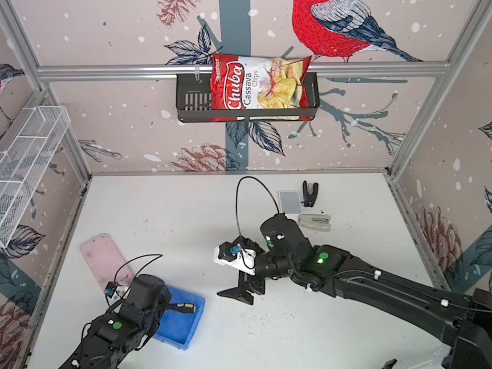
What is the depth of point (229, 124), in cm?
113.2
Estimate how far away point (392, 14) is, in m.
0.863
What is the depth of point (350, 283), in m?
0.531
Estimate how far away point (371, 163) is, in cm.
124.0
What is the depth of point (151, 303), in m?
0.655
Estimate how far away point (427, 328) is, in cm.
46.9
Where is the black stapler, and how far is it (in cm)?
(308, 199), 112.2 cm
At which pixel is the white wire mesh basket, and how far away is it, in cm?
(14, 171), 80.9 cm
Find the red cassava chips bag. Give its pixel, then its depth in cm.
(239, 82), 89.2 cm
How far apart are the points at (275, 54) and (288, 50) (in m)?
0.040
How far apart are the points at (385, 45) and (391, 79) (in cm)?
11.5
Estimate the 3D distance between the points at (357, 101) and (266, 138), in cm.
32.2
